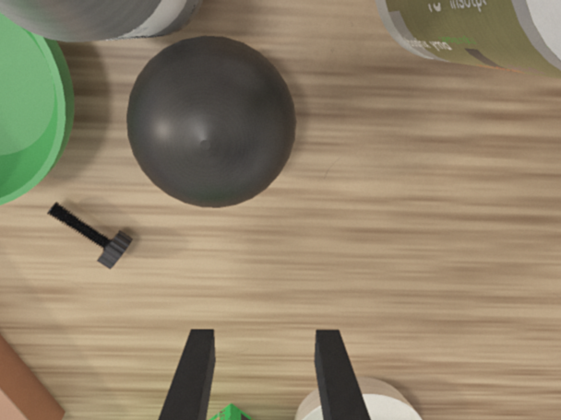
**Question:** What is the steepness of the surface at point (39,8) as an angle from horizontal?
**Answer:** 71°

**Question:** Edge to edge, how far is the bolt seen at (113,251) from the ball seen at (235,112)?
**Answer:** 4.7 cm

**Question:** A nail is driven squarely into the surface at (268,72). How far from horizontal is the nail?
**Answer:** 22°

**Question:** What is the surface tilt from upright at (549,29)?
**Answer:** 0°

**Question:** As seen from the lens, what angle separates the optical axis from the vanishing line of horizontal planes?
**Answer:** 68°

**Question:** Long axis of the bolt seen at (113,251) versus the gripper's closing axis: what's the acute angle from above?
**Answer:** 40°

